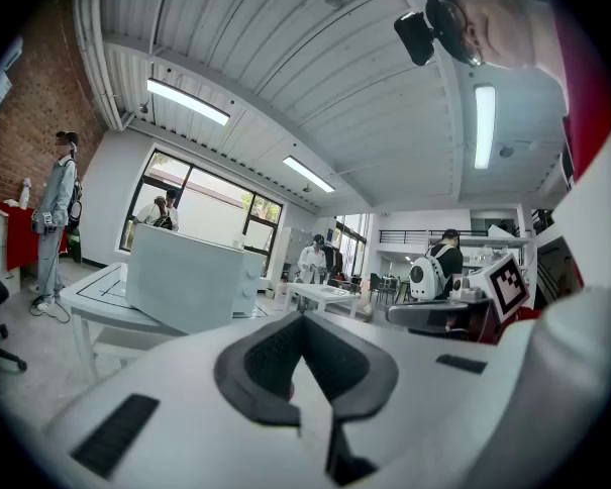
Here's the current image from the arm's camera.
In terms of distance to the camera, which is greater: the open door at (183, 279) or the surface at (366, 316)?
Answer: The surface at (366, 316).
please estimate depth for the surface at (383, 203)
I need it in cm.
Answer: 343 cm.
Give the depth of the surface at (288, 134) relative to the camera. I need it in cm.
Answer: 177 cm.
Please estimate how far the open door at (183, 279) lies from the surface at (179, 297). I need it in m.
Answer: 0.05 m.
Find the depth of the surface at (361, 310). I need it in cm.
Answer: 314 cm.
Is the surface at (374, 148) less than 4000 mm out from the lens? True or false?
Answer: True.
